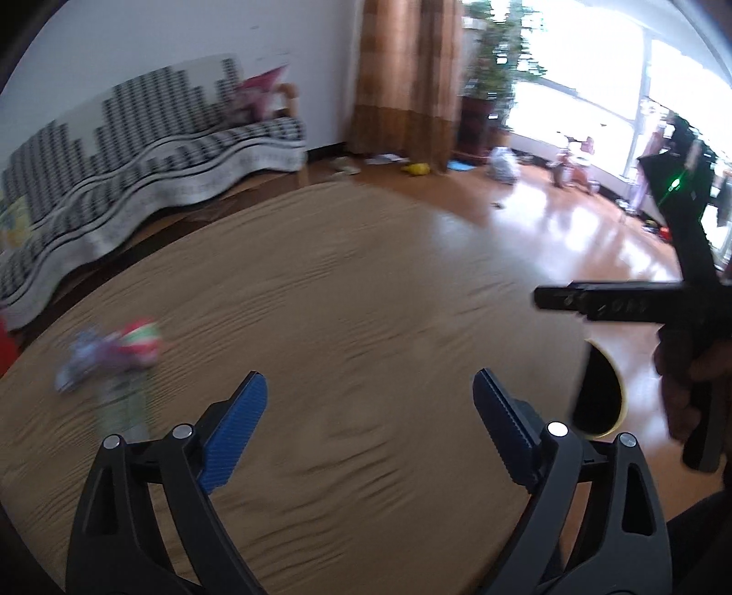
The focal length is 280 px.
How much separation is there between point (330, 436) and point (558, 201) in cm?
229.0

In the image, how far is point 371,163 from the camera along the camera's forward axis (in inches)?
75.36

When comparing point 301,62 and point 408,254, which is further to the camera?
point 301,62

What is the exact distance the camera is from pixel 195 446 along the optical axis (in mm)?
62

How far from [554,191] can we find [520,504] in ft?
8.167

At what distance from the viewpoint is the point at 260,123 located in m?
0.897

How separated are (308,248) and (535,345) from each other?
287mm

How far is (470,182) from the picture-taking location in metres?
1.724

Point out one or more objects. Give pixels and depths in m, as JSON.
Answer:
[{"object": "striped wrapper", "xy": [133, 347], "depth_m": 0.181}, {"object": "round wooden table", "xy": [366, 298], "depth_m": 0.287}, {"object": "tricycle", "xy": [571, 160], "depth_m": 1.880}]

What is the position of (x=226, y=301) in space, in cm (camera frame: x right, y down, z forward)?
(-15.3, 0.5, 27.8)

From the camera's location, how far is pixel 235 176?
2.831ft

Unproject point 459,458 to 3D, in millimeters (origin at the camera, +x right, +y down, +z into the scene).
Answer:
(67, 116, 171)

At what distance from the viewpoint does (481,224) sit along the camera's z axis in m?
1.301

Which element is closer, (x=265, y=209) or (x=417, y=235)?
(x=417, y=235)

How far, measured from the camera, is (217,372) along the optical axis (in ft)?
0.712

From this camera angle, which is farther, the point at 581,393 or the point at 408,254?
the point at 581,393

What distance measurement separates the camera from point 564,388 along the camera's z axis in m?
0.206

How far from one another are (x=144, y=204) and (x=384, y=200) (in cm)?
78.0
